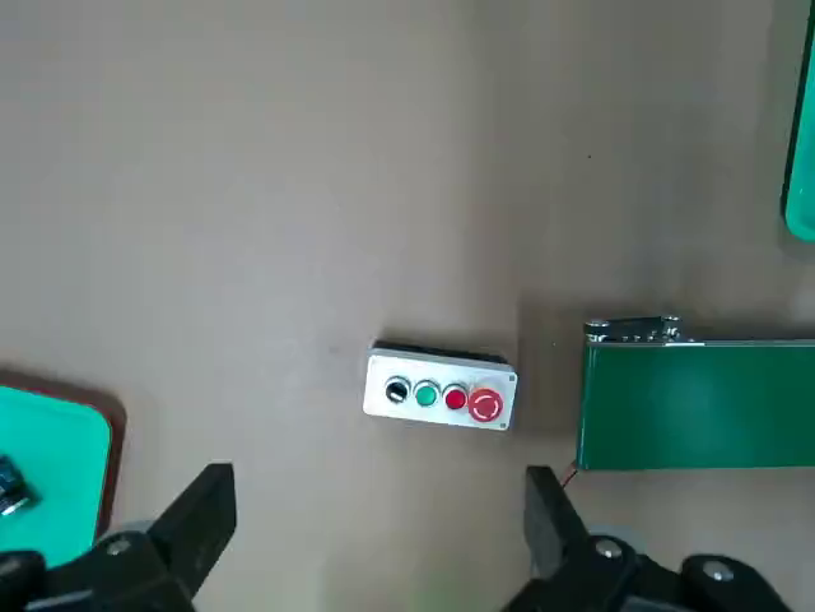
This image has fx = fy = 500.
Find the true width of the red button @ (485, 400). ~37 millimeters
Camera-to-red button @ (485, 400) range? ~547 millimeters
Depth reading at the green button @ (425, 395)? ~554 millimeters
